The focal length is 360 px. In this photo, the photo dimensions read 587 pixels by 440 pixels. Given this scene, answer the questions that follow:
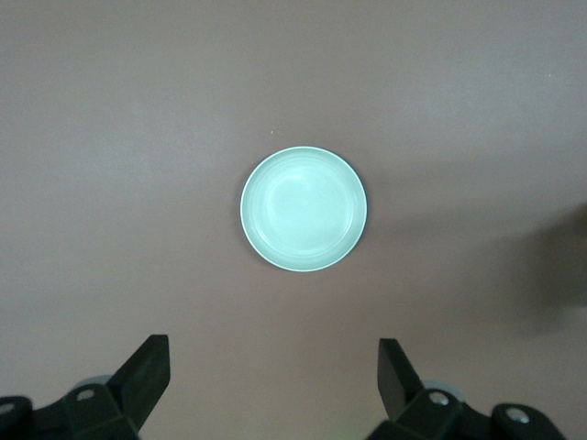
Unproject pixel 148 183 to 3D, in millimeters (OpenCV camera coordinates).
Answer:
(-225, -62, 540)

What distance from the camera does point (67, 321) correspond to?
58.1cm

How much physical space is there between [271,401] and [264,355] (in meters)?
0.084

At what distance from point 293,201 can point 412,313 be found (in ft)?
0.855

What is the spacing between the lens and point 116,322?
57.8 cm

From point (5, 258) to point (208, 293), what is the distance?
0.318m

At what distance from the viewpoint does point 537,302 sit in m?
0.558

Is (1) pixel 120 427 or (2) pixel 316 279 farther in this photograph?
(2) pixel 316 279

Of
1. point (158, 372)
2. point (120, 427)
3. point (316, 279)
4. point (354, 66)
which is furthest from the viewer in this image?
point (316, 279)

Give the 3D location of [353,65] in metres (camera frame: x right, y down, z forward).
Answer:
(0.082, -0.227, 0.505)

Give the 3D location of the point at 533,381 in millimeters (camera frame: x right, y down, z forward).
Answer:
(386, 256, 576)

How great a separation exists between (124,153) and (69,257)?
191 millimetres

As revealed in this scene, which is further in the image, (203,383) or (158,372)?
(203,383)

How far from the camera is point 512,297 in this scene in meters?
0.556

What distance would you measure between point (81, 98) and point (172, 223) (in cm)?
22.5

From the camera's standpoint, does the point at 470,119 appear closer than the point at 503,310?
Yes

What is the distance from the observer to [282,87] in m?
0.513

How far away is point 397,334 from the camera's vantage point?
0.596 meters

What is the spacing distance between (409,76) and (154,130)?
1.243 feet

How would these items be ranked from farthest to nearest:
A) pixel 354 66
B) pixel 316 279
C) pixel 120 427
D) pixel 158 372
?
pixel 316 279 → pixel 354 66 → pixel 158 372 → pixel 120 427

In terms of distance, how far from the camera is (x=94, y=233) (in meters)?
0.555

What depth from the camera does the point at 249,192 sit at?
0.528 m

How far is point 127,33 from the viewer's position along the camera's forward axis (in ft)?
1.657
